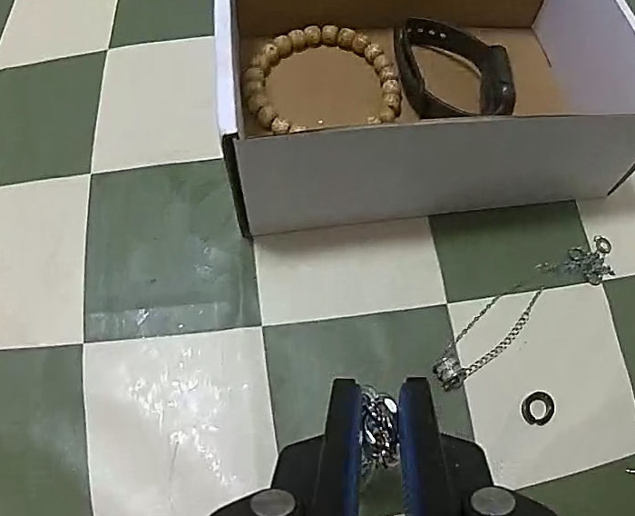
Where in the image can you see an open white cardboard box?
(425, 175)

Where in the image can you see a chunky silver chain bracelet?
(376, 434)

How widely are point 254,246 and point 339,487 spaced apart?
0.155 m

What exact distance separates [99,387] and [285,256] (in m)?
0.094

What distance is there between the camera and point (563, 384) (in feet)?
0.694

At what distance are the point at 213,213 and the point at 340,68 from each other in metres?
0.100

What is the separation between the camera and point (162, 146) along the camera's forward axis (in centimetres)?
25.1

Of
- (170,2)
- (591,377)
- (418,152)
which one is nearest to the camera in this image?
(418,152)

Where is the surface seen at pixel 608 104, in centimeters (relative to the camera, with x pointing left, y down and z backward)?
(-13.8, -7.4, -23.3)

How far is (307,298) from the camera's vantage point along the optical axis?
0.735ft

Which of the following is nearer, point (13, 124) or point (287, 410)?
point (287, 410)

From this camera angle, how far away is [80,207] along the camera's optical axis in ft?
0.776

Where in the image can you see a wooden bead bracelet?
(322, 77)

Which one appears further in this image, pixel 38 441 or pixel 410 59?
pixel 410 59

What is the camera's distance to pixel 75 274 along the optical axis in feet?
0.736

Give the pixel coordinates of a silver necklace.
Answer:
(499,331)

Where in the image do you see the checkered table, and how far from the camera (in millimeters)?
[27,267], 225 millimeters

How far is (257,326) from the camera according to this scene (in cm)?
21.9

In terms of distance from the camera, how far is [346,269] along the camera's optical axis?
0.229m

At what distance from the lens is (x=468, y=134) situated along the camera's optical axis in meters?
0.183

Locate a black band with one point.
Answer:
[453,67]

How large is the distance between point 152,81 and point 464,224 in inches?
6.68

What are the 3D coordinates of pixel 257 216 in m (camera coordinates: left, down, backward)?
(0.024, -0.016, -0.217)
